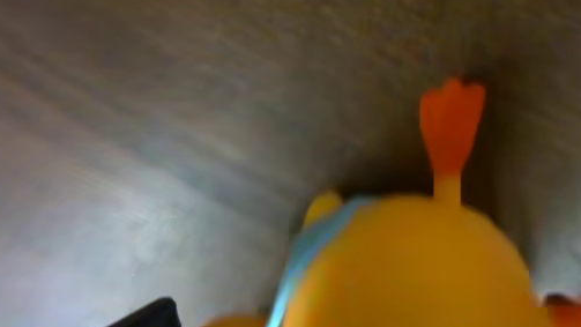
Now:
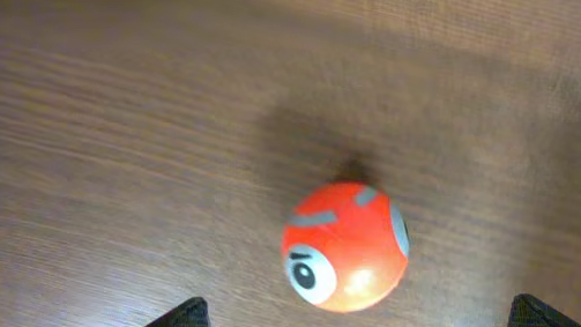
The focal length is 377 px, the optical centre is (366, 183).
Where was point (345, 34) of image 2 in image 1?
out of view
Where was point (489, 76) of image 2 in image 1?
out of view
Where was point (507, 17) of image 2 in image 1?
out of view
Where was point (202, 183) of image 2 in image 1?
out of view
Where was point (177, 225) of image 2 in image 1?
out of view
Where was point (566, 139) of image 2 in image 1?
out of view
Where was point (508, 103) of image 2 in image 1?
out of view
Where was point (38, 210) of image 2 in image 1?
out of view
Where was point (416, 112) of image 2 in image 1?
out of view
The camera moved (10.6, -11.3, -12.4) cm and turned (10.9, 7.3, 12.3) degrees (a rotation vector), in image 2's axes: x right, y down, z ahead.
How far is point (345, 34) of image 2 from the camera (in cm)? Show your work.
Match in image 1: out of view, so can't triangulate
Depth ~ 19.8 cm
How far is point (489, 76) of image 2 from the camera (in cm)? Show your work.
Match in image 1: out of view, so can't triangulate
Depth ~ 19.9 cm
